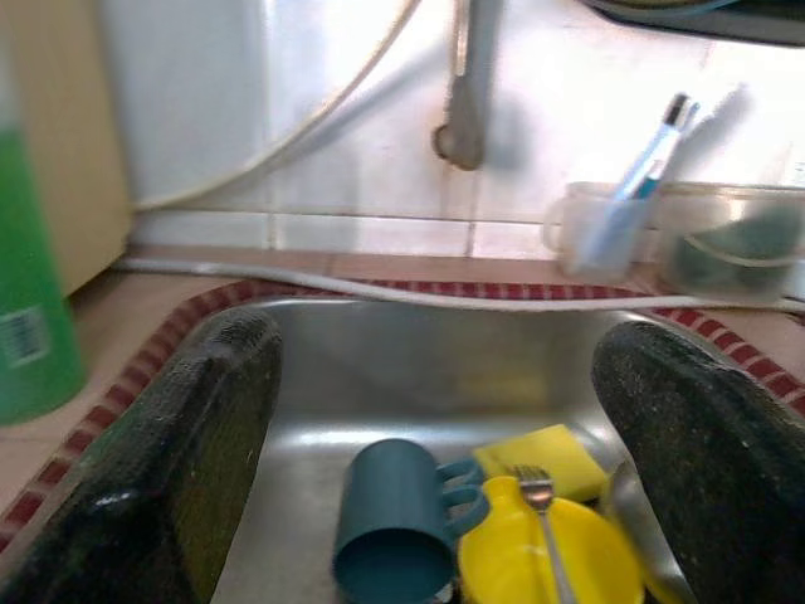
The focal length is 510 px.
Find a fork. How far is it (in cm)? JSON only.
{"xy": [535, 481], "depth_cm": 36.5}
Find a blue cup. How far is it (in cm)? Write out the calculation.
Position in the image: (415, 525)
Edges: (341, 514), (458, 537)
Span in the image = √((458 - 341)² + (537 - 514)²) = 119 px
Actual span ≈ 7.8 cm
Distance from the camera = focal length · actual span / span in the image = 510 · 7.8 / 119 = 33.4 cm
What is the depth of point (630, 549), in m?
0.30
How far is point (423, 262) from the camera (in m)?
0.48
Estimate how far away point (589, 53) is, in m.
0.43
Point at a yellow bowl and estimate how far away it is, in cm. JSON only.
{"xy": [505, 565], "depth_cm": 32.0}
